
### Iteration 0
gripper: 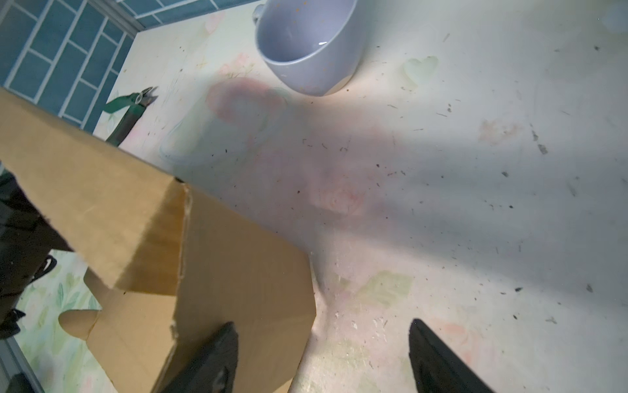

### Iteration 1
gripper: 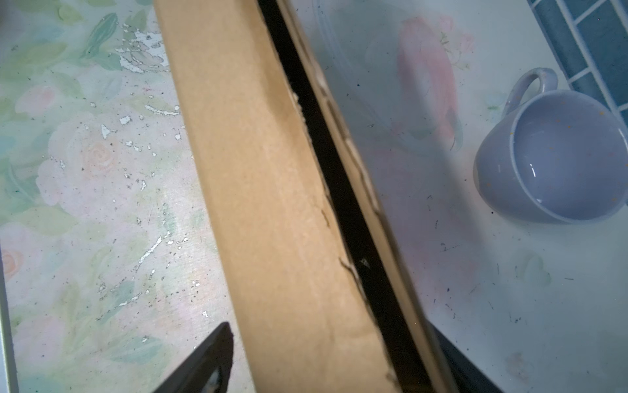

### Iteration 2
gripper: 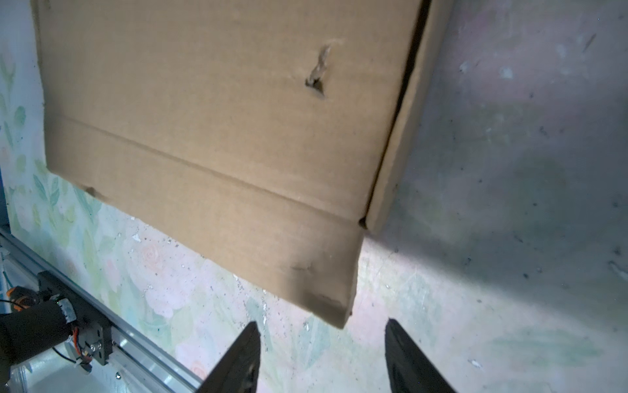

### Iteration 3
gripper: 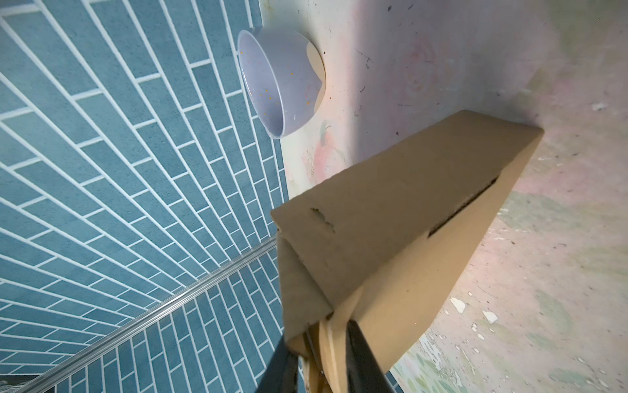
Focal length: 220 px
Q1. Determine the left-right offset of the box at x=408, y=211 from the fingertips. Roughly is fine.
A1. right by 39 mm

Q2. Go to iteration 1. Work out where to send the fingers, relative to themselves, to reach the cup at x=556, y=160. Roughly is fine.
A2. right by 266 mm, up by 19 mm, forward by 181 mm

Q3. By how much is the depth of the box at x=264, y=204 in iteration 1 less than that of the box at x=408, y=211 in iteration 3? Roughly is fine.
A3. 23 mm

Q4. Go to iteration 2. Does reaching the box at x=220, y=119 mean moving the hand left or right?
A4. left

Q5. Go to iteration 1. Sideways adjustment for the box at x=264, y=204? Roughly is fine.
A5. left by 18 mm

